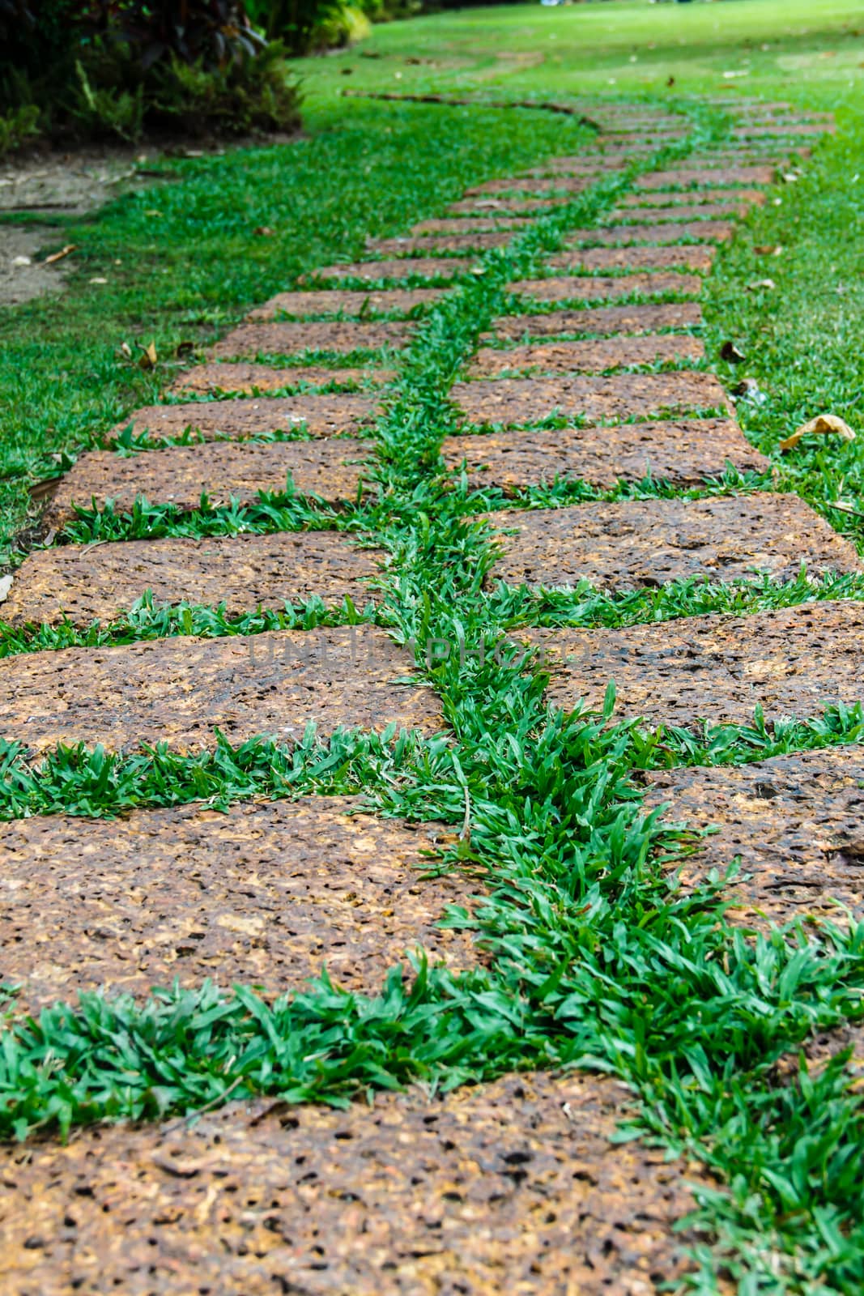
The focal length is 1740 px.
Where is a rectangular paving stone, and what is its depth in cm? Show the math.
Position in the image: (213, 476)
Endpoints: (54, 489), (371, 460)
Size in the image = sqrt((371 - 54)**2 + (489 - 460)**2) = 318 px
Physical size ~ 39.0 cm
Distance = focal length * physical size / size in the image = 1740 * 39.0 / 318 = 213.4 cm
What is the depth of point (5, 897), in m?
1.490
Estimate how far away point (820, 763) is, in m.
1.576
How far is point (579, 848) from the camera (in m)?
1.517
